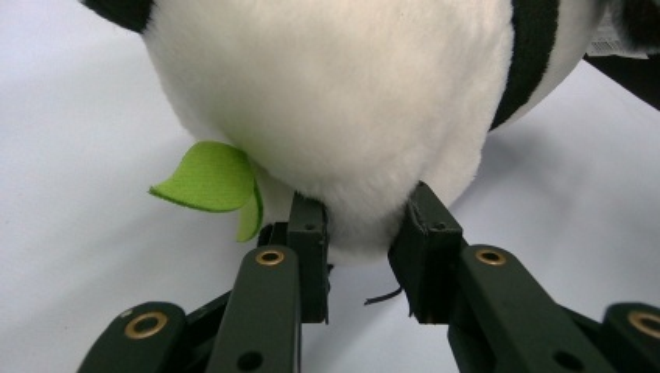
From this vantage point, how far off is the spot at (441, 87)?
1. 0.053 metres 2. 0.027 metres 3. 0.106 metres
3
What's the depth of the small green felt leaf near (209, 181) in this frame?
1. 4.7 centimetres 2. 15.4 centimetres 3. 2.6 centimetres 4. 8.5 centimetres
4
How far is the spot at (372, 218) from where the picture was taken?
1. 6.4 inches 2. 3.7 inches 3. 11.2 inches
2
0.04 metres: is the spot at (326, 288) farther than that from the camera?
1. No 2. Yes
2
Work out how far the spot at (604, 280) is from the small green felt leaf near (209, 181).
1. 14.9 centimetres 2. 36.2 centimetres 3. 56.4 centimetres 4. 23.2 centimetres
4
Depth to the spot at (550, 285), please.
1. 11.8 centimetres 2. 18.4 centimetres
2
